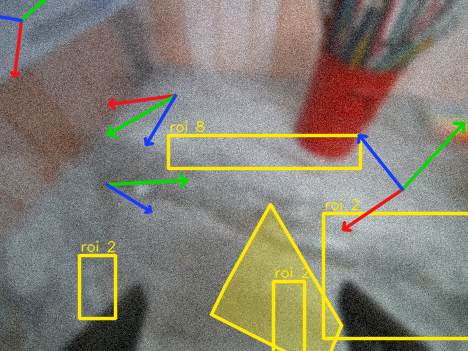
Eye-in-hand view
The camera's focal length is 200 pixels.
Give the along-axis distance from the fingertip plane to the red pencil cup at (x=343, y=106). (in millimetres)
about 170 mm
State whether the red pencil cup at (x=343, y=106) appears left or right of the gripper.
right
